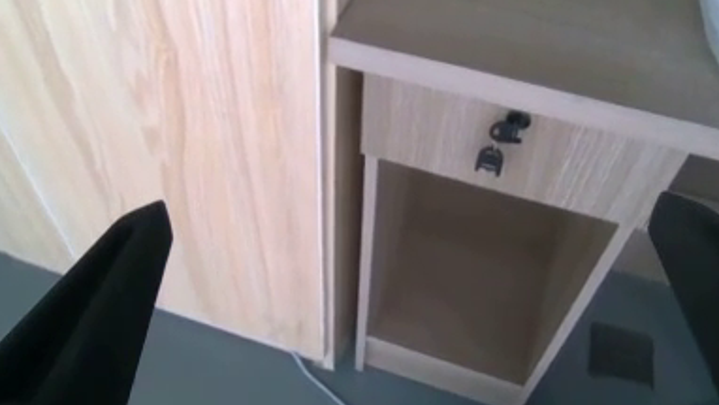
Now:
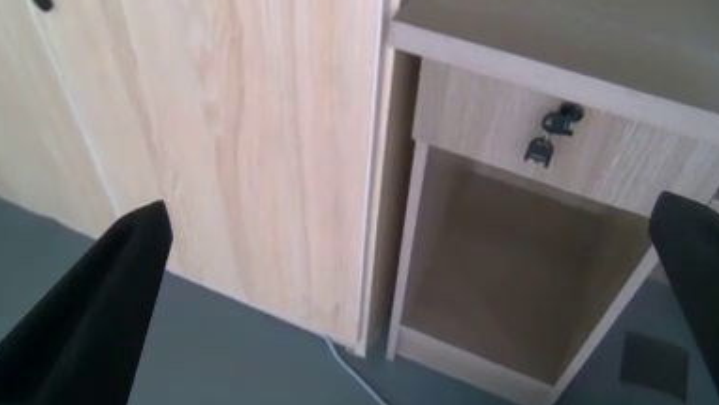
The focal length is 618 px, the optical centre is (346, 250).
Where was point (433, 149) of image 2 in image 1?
[383, 163]
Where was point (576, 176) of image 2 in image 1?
[529, 182]
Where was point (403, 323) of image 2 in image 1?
[370, 334]
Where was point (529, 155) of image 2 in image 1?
[480, 164]
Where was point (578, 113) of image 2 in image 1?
[525, 121]
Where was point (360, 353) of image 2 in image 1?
[328, 366]
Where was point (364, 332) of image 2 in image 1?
[330, 346]
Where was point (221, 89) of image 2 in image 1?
[161, 114]
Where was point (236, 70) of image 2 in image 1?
[174, 94]
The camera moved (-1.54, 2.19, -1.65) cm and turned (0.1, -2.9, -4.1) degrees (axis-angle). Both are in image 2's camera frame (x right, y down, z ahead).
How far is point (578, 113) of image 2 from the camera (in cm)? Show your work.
Same point in image 1: (525, 121)
Lens distortion: small
Without the rotation = (525, 121) rotated by (-0.1, 2.9, 4.1) degrees = (568, 134)
Disparity in y = 134 - 113 = 21 px
Pixels from centre = 134 - 250 = -116 px
Depth = (focal length * move down - pixels from centre * move ahead) / disparity = (618 * 2.19 - (-116) * (-1.65)) / 21 = (1353.42 - 191.4) / 21 = 1162.02 / 21 = 55.3 cm
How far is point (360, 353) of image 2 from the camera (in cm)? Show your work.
Same point in image 1: (328, 366)
Lens distortion: small
Without the rotation = (328, 366) rotated by (-0.1, 2.9, 4.1) degrees = (351, 367)
Disparity in y = 367 - 353 = 14 px
Pixels from centre = 367 - 250 = 117 px
Depth = (focal length * move down - pixels from centre * move ahead) / disparity = (618 * 2.19 - 117 * (-1.65)) / 14 = (1353.42 - (-193.05)) / 14 = 1546.47 / 14 = 110.5 cm
